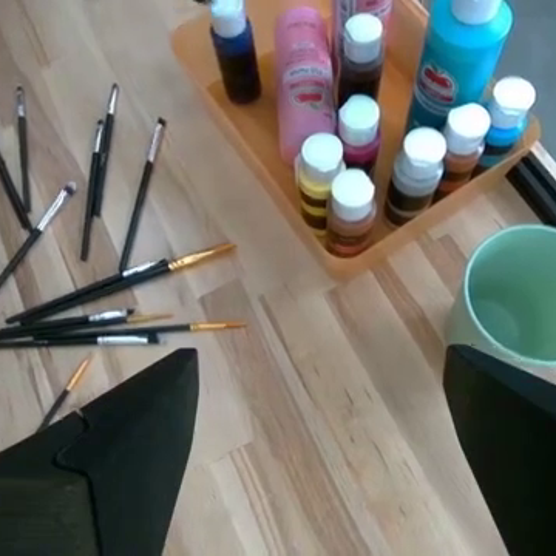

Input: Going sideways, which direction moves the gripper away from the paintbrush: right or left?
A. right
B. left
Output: A
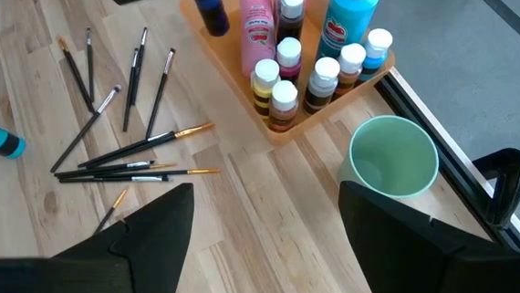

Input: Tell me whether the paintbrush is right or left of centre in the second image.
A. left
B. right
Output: A
